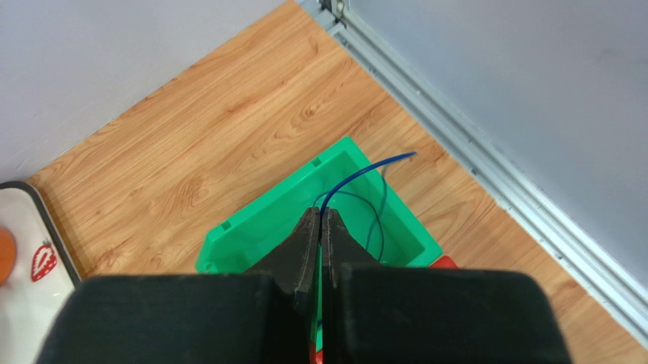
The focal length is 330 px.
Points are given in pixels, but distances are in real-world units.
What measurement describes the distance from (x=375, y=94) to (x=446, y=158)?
10.7cm

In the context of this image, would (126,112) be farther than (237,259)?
Yes

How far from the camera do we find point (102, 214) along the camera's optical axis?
14.19 inches

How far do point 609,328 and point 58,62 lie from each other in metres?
0.557

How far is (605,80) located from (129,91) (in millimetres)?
455

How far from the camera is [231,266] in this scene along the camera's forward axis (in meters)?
0.307

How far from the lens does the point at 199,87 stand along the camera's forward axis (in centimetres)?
39.8

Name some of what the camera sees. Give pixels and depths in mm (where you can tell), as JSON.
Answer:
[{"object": "metal rail", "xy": [472, 159], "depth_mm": 367}, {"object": "thin blue cable", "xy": [365, 169]}, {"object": "green bin", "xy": [251, 228], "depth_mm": 283}, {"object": "strawberry-printed tray", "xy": [30, 228], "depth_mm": 357}, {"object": "wooden tabletop", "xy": [191, 152], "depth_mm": 372}]

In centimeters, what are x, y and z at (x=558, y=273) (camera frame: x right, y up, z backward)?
(22.0, -8.6, -29.7)

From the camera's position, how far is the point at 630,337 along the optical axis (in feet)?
0.910

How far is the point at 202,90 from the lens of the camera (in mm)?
396

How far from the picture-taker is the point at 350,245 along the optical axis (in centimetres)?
9.8

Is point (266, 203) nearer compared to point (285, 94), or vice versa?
point (266, 203)

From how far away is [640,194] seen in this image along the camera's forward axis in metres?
0.268

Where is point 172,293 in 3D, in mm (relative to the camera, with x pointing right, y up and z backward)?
(-15, -12, -33)

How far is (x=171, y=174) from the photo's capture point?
1.202ft

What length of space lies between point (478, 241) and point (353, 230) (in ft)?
0.393

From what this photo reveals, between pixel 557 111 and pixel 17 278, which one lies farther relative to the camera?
pixel 17 278
